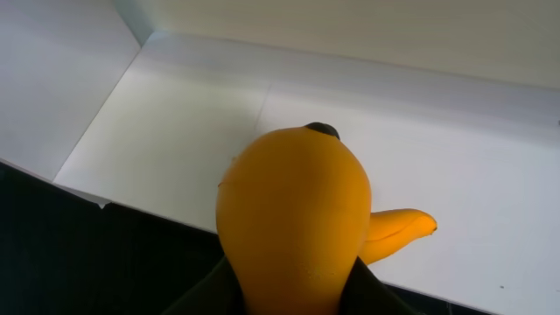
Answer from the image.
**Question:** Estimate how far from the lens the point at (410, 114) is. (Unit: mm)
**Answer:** around 242 millimeters

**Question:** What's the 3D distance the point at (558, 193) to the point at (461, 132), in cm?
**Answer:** around 7.4 centimeters

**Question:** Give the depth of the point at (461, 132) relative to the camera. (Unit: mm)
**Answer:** around 229 millimeters

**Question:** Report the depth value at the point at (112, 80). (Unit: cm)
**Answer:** around 28.9 centimeters

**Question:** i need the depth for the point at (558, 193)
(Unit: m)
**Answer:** around 0.200 meters

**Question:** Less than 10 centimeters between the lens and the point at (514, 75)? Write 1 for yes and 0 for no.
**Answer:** 0

